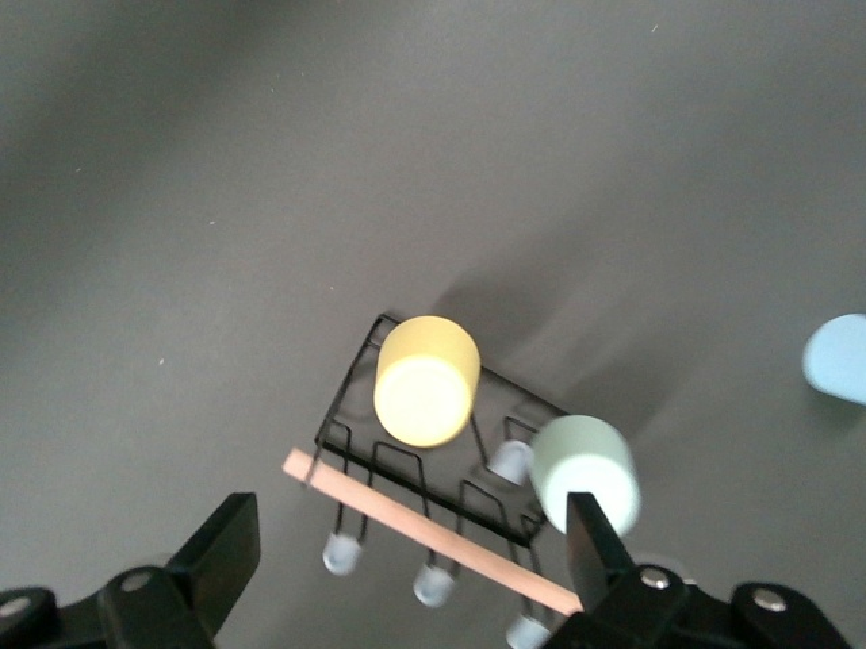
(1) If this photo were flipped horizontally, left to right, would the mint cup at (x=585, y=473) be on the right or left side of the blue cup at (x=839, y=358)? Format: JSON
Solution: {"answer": "right"}
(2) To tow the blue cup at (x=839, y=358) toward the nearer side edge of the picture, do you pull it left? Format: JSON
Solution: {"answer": "no"}
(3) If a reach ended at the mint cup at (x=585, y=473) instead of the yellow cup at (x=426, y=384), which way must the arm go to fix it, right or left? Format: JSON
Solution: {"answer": "left"}
